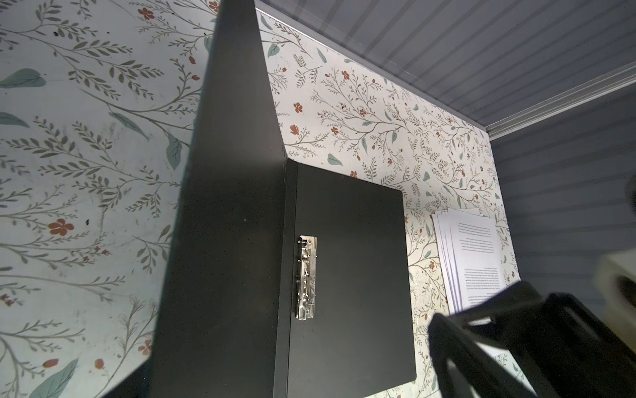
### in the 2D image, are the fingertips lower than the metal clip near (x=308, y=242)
yes

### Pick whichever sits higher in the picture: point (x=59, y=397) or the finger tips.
the finger tips

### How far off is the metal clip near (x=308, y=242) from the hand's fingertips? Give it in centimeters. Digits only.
23

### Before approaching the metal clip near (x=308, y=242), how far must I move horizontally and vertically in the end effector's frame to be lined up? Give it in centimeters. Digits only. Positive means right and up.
(-1, -11)

